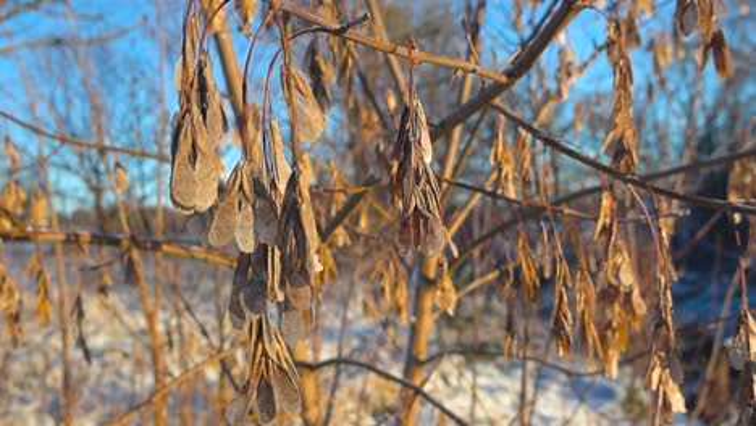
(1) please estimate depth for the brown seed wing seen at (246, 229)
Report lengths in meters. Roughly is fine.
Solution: about 0.42 m
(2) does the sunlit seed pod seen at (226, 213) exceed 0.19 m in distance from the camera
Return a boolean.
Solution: true
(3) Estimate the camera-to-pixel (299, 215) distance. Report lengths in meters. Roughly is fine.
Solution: about 0.42 m
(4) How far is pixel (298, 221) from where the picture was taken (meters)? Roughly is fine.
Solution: about 0.42 m
